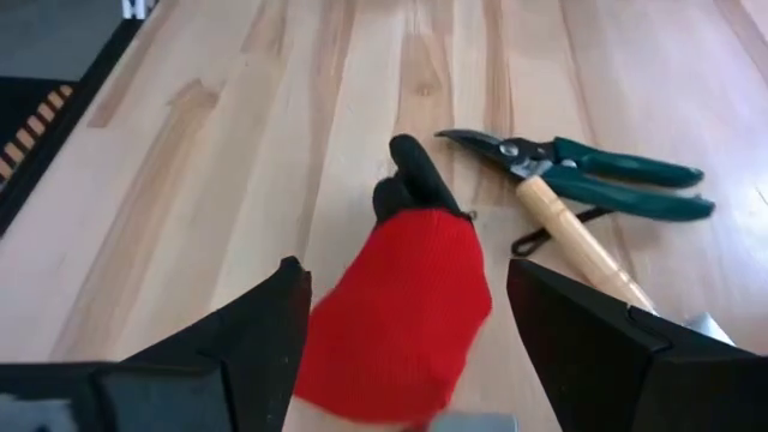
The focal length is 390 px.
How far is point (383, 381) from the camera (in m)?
0.148
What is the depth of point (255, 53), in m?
0.319
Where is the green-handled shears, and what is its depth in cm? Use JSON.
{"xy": [624, 197], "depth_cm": 22.6}
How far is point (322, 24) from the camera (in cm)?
33.7
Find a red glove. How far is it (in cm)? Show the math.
Pixel: (402, 299)
Edge pixels: (348, 267), (480, 328)
Span in pixels = sqrt((480 - 348)^2 + (328 - 267)^2) = 145 px
Actual span ≈ 6.2 cm
Distance from the camera = focal length * actual span / span in pixels = 390 * 6.2 / 145 = 16.7 cm
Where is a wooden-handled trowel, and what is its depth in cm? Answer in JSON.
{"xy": [581, 240], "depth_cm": 21.1}
